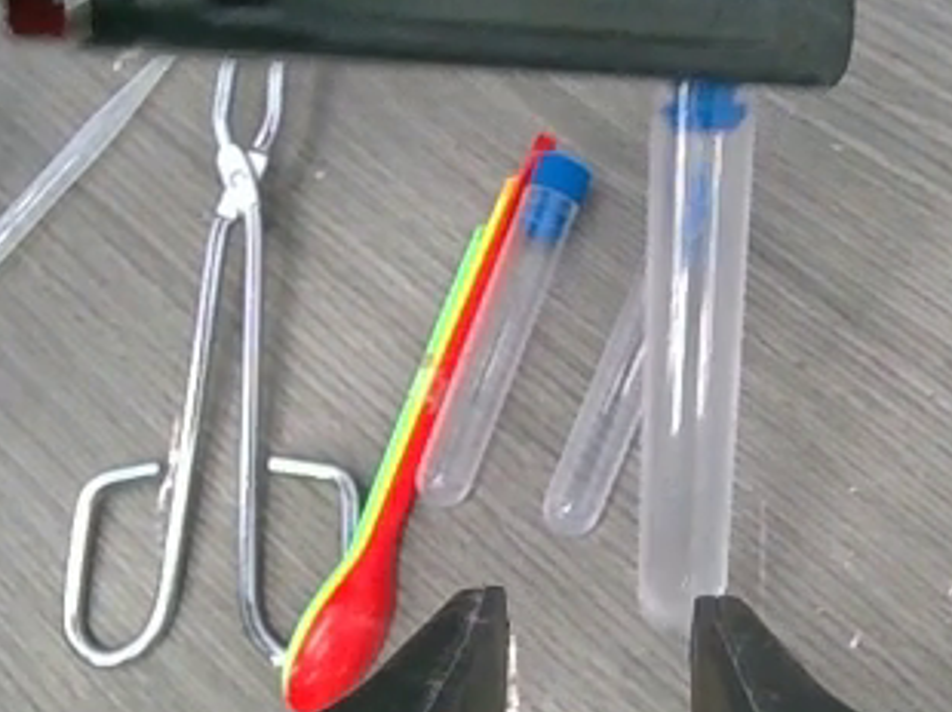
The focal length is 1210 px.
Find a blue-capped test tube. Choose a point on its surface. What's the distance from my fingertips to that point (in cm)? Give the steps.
Where the fingertips would meet: at (595, 621), depth: about 14.9 cm
Blue-capped test tube: at (523, 271), depth: about 27.9 cm
Ahead = object depth - fingertip depth = 27.9 - 14.9 = 13.0 cm
Right of the fingertips: about -1.8 cm
Down from the fingertips: about -6.5 cm
Straight-line distance = sqrt(ahead^2 + right^2 + down^2) = sqrt(13.0^2 + (-1.8)^2 + (-6.5)^2) = 14.6 cm
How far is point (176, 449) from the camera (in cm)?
29.2
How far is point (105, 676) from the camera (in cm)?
28.4
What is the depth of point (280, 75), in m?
0.302
